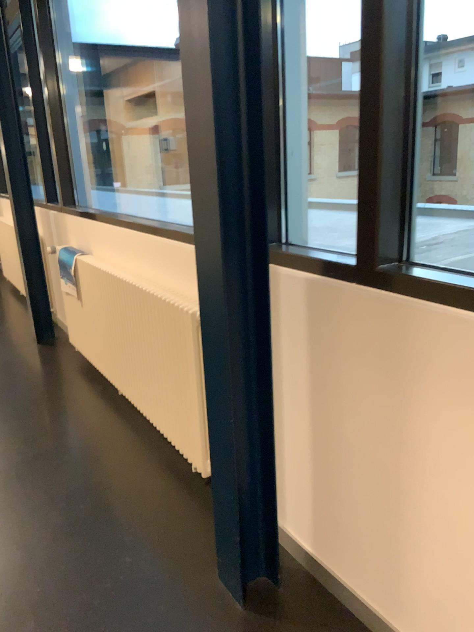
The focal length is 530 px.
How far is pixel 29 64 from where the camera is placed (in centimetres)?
382

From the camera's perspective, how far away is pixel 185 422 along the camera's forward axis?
7.69 feet

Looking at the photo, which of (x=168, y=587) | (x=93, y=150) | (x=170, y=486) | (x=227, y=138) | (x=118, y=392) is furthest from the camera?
(x=93, y=150)

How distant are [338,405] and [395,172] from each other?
0.68m

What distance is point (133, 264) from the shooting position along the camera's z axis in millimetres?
2801

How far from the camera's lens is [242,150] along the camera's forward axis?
1.41 m

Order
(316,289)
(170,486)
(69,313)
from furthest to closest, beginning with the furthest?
(69,313), (170,486), (316,289)

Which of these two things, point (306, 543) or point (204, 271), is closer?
point (204, 271)

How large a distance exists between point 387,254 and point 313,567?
1.13m

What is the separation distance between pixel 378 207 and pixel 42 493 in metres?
1.89

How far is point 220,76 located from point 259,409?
3.15ft

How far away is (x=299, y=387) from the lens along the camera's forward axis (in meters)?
1.74

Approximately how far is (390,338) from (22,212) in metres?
3.64

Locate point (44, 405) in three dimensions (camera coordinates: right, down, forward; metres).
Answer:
(-1.16, 0.58, 3.19)

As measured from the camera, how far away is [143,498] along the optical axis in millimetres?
2252

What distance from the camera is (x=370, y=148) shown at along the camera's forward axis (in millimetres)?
1295

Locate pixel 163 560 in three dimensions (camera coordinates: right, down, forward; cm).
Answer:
(-26, 91, 190)

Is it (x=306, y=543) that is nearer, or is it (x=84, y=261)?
(x=306, y=543)

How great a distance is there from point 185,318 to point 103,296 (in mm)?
1146

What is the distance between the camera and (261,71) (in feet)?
4.70

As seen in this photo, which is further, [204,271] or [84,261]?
[84,261]

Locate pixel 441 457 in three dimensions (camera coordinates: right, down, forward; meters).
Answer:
(0.49, 0.35, 1.25)

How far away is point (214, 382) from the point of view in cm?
159
